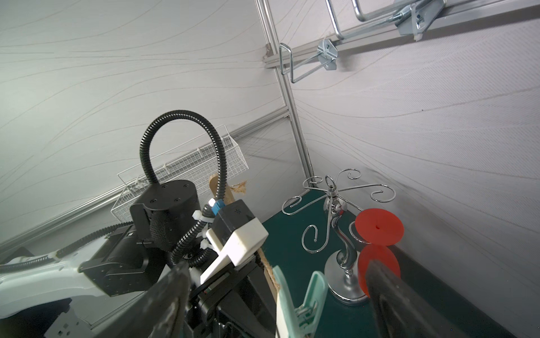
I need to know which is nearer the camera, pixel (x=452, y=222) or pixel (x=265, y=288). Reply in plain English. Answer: Weighing pixel (x=452, y=222) against pixel (x=265, y=288) for camera distance, the nearer is pixel (x=265, y=288).
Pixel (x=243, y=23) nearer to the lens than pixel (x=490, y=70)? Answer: no
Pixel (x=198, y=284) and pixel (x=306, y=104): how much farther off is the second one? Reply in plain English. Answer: The distance from the camera to pixel (x=306, y=104) exceeds that to pixel (x=198, y=284) by 473 millimetres.
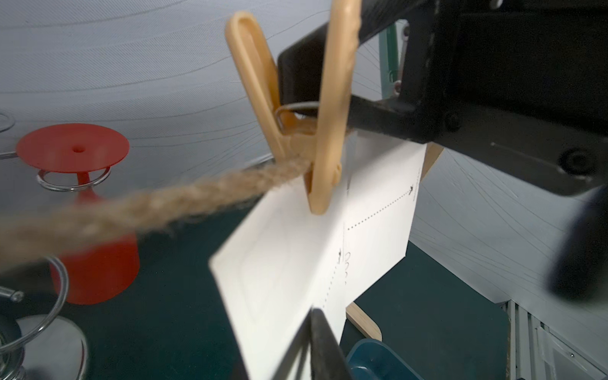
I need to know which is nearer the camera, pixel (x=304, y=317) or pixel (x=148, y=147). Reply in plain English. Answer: Weighing pixel (x=304, y=317) against pixel (x=148, y=147) for camera distance, the nearer is pixel (x=304, y=317).
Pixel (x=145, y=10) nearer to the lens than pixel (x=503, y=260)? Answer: yes
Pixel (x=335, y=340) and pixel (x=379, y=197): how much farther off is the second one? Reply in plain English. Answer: The distance from the camera to pixel (x=379, y=197) exceeds that to pixel (x=335, y=340) by 71 millimetres.
